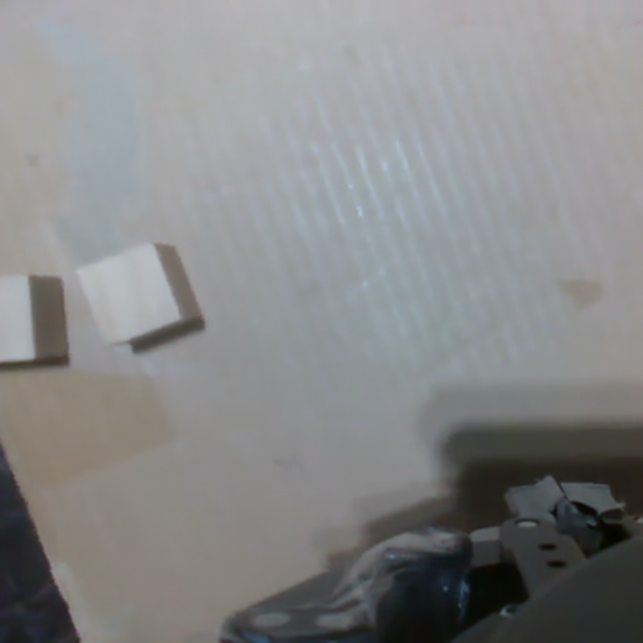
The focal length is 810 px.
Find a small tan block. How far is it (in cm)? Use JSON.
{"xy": [4, 309], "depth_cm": 29.0}
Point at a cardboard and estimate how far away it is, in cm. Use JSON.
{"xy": [559, 258], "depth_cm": 33.0}
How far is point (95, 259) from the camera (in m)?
0.322
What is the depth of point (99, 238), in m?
0.322
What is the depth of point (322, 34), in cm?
32.6
